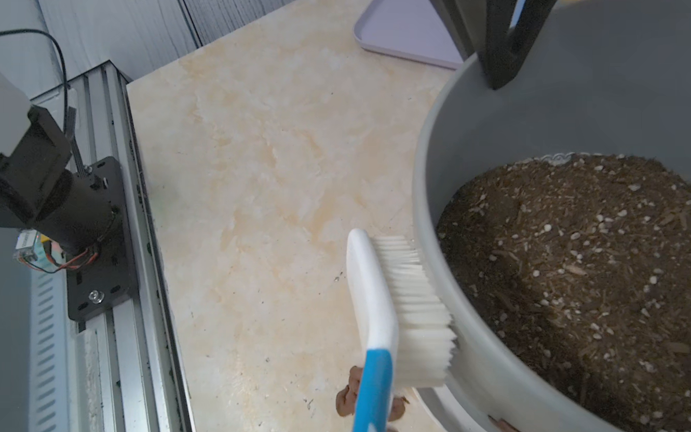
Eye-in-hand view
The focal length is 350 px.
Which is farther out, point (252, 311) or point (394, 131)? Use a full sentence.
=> Between point (394, 131) and point (252, 311), the one that lies farther from the camera is point (394, 131).
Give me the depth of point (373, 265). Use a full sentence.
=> The depth of point (373, 265) is 12.6 centimeters.
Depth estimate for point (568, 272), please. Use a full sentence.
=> From where the picture was taken, point (568, 272) is about 17.4 centimeters away.
